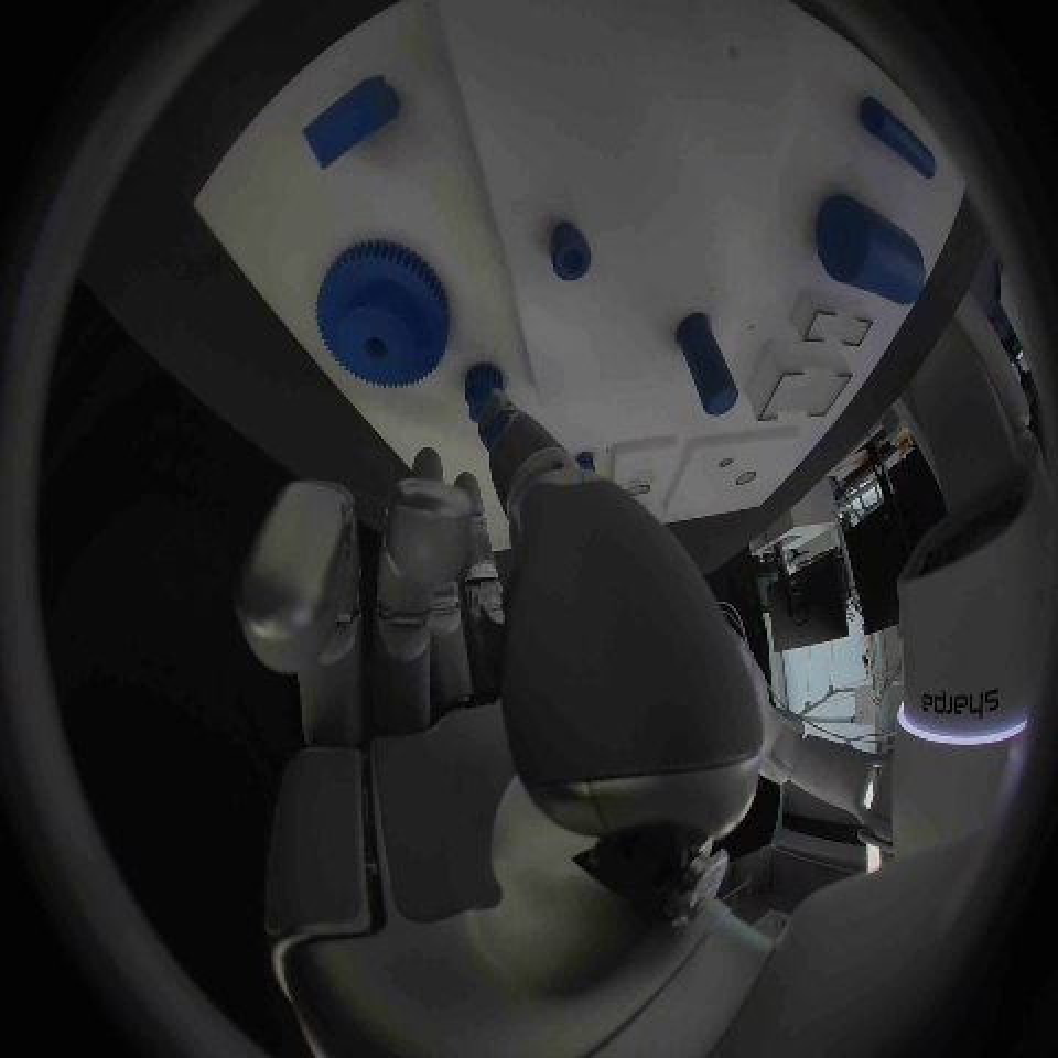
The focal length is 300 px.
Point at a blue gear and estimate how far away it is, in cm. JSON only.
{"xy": [378, 309], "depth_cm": 9.6}
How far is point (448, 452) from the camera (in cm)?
21.6
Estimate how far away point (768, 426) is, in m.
0.196
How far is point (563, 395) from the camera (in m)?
0.157
